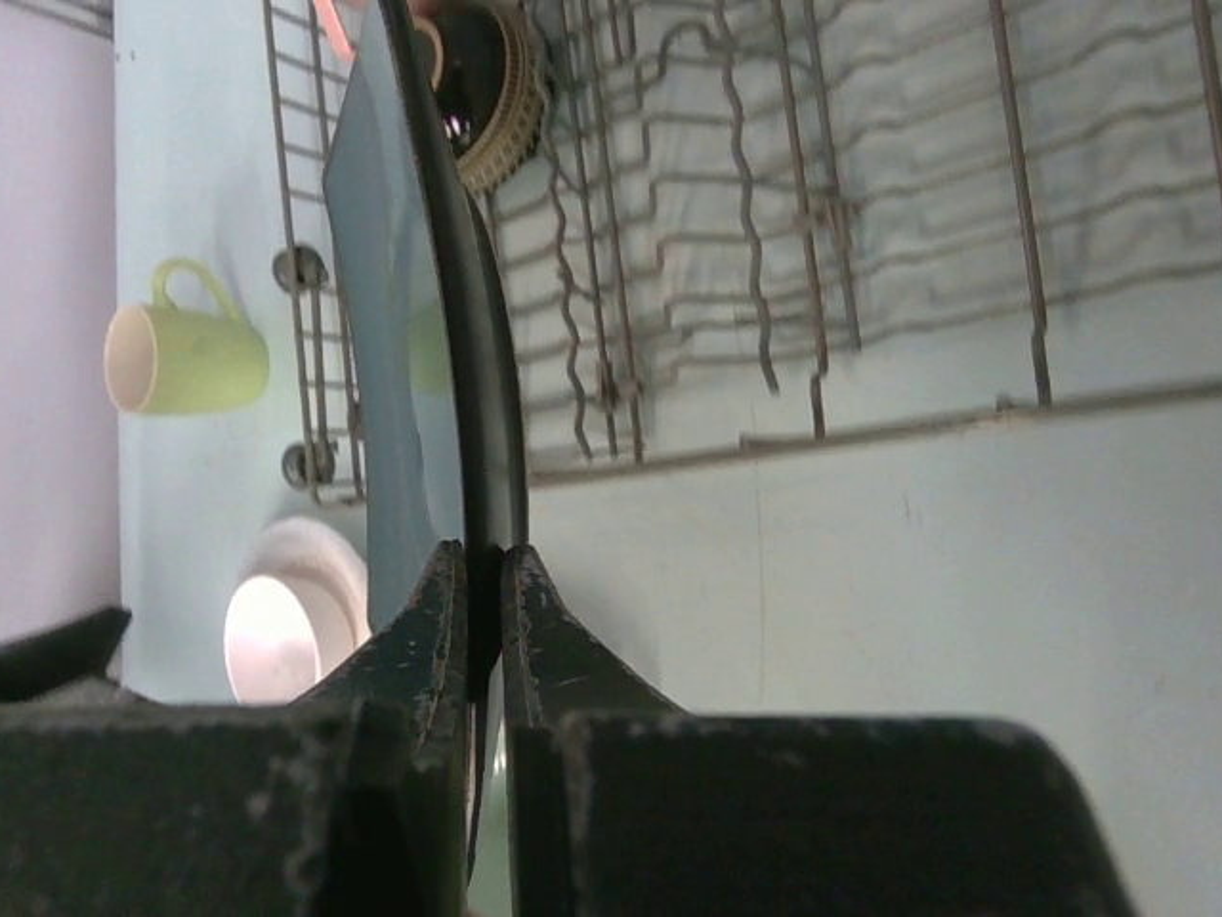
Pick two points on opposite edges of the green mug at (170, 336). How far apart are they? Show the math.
Actual span ≈ 11.3 cm
Endpoints: (107, 336), (260, 336)
Span in the image = 260 - 107 = 153 px
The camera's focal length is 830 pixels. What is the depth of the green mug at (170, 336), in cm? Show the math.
Depth = focal length · actual span / span in the image = 830 · 11.3 / 153 = 61.3 cm
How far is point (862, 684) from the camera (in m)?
0.370
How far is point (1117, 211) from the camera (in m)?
0.301
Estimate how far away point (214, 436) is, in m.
0.716
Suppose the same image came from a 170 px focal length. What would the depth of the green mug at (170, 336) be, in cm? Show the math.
Depth = focal length · actual span / span in the image = 170 · 11.3 / 153 = 12.6 cm
